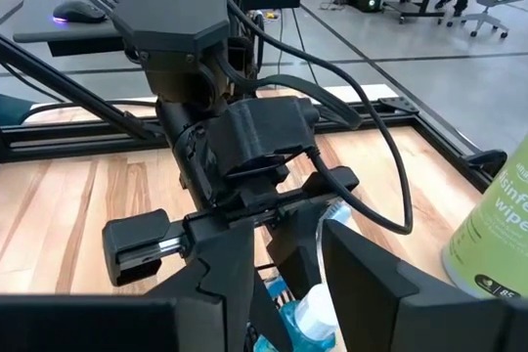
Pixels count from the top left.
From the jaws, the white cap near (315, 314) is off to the right as seen in the photo.
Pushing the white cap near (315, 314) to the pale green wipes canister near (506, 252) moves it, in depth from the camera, farther
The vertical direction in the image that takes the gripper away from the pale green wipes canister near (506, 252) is up.
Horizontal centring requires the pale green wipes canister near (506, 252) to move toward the left.
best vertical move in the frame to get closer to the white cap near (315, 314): down
